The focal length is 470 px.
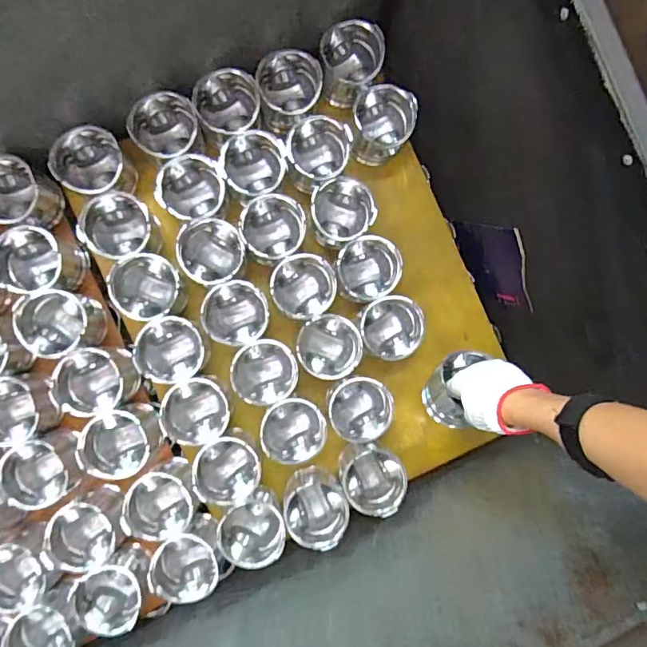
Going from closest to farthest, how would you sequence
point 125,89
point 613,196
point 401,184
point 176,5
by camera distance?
point 613,196 → point 176,5 → point 125,89 → point 401,184

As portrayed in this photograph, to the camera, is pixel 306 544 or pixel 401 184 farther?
pixel 401 184

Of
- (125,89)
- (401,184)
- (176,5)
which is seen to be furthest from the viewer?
(401,184)

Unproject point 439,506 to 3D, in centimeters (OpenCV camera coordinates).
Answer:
(16.9, 26.5, 68.4)

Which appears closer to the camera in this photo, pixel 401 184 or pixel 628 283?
pixel 628 283

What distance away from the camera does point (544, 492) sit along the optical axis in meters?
0.60

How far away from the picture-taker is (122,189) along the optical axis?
26.37 inches

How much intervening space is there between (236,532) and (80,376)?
12.52 inches

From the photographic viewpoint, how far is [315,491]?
70.8cm

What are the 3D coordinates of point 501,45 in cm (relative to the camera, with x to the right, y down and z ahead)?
(19.4, -30.4, 51.4)

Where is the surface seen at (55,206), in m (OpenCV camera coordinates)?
(-0.387, -0.169, 0.681)

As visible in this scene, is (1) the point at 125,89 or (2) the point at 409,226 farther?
(2) the point at 409,226

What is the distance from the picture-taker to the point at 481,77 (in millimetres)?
574

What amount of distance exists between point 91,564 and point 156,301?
37.2 centimetres

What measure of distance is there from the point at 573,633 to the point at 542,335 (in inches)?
15.31

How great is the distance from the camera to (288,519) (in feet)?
2.16

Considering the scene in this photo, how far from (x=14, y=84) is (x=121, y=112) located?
0.14 metres

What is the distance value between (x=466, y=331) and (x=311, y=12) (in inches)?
20.46

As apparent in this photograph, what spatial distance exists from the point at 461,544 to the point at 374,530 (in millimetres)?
154

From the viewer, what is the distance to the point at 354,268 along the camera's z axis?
2.389 feet

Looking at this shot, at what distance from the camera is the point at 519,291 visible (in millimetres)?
696

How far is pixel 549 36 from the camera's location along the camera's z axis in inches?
17.11

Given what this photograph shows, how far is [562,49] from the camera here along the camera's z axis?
42.2 cm
